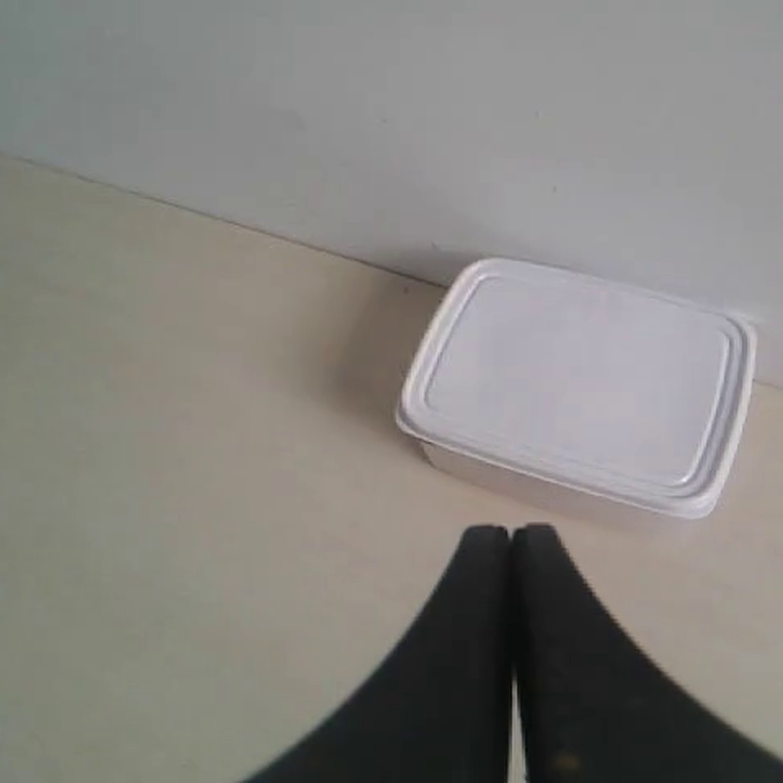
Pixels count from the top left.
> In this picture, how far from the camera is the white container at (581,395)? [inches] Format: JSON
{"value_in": 17.7}
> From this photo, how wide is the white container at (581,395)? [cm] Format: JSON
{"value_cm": 18.8}
